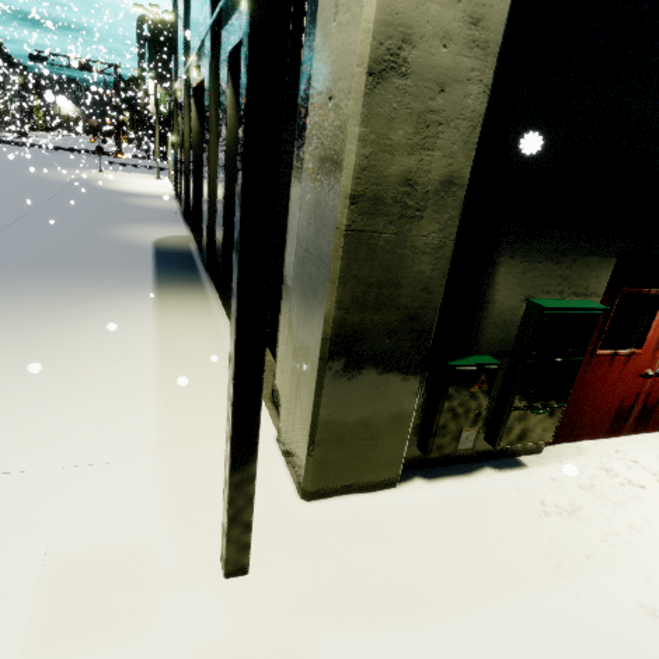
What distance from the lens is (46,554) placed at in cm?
310

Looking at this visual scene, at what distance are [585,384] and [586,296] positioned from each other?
49.4 inches

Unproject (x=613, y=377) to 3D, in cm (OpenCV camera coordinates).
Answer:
(334, 59, 529)

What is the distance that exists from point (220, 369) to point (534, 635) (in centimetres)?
457

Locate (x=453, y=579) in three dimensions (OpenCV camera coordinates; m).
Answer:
(0.96, 1.94, 3.36)

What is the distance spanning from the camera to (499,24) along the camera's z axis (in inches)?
117

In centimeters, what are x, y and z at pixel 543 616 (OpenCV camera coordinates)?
(155, 208, 315)

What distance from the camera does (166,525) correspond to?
349 centimetres

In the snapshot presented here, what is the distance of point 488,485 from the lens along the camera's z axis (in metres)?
4.48

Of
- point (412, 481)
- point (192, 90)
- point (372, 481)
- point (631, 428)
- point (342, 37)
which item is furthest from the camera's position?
point (192, 90)

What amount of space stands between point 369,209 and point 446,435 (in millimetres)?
2304

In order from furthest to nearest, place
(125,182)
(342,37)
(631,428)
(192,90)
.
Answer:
(125,182), (192,90), (631,428), (342,37)

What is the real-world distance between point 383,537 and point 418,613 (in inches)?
27.4

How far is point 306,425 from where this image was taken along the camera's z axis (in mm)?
3784

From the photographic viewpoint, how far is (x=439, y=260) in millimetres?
3469

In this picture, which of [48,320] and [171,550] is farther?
[48,320]

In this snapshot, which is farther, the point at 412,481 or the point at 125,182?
the point at 125,182

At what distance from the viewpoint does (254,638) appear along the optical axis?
2725 mm

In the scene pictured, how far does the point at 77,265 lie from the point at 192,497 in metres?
8.07

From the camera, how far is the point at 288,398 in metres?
4.30

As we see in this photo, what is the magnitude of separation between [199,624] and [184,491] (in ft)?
4.20

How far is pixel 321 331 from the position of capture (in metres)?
3.41

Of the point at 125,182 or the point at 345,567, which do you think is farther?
the point at 125,182
